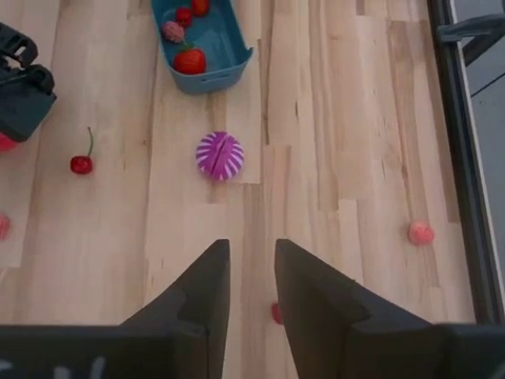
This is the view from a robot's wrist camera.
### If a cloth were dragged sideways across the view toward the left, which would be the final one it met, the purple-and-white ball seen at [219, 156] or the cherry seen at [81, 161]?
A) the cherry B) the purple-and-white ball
A)

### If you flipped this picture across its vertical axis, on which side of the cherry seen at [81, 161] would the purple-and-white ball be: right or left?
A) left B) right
A)

